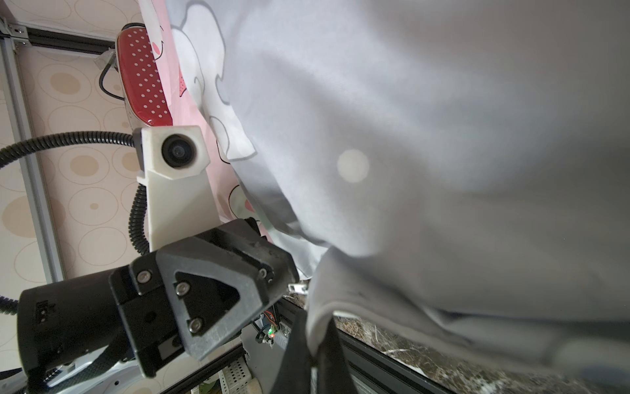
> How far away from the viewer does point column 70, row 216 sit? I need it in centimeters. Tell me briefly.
The camera is separated from point column 70, row 216 by 60.5 cm.
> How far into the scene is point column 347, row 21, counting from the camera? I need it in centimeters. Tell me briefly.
Point column 347, row 21 is at a depth of 6.4 cm.
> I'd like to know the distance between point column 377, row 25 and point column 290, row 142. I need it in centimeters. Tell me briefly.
The distance of point column 377, row 25 from point column 290, row 142 is about 4.7 cm.
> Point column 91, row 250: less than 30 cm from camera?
Nope
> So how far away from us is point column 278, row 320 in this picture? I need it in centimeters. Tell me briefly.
The range from the camera to point column 278, row 320 is 51.1 cm.
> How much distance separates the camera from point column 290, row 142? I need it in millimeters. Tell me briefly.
From the viewpoint of this photo, point column 290, row 142 is 91 mm away.
